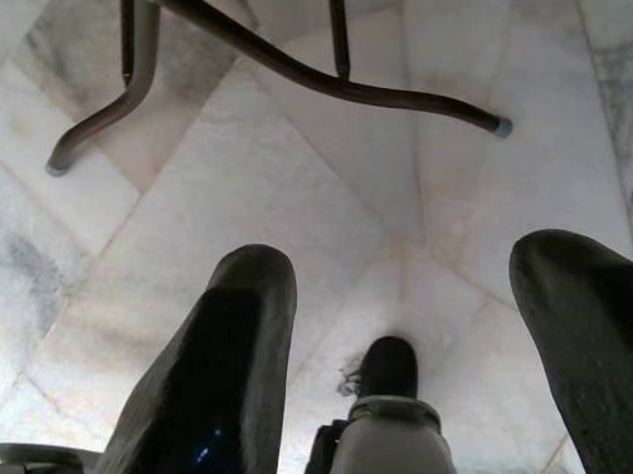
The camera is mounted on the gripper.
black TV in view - Nope
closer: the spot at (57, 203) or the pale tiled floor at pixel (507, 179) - The pale tiled floor at pixel (507, 179)
